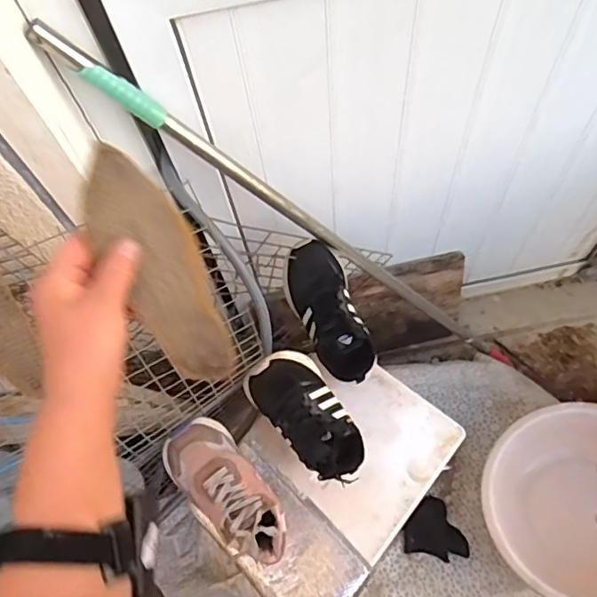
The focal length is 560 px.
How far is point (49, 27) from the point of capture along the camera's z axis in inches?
21.42

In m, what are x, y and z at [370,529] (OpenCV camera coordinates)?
(0.109, 0.350, 0.844)

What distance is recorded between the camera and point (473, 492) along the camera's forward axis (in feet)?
3.52

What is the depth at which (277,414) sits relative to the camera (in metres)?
0.77

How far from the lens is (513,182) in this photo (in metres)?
0.96

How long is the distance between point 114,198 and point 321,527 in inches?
25.69

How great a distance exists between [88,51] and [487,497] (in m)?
0.91

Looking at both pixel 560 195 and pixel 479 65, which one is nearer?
pixel 479 65

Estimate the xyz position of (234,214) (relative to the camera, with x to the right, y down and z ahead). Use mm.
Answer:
(-99, -129, 860)

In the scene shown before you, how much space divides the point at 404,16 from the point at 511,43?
0.16 metres

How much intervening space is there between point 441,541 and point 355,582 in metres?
0.26

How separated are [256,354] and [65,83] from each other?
1.268 feet

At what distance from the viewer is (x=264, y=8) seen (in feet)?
1.90

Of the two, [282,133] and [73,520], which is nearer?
[73,520]

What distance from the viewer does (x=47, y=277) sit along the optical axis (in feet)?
1.21

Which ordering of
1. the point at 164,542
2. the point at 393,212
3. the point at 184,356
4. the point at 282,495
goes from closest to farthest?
the point at 184,356 < the point at 282,495 < the point at 393,212 < the point at 164,542

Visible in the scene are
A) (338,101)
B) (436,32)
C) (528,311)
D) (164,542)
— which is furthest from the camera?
(528,311)

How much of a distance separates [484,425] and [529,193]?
1.513 feet

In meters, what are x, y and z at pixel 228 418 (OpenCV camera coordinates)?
(-0.138, 0.239, 1.109)

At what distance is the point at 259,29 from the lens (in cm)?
60.3

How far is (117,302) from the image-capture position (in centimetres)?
38.5

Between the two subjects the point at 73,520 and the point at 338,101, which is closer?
the point at 73,520

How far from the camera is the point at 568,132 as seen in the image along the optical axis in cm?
87.1
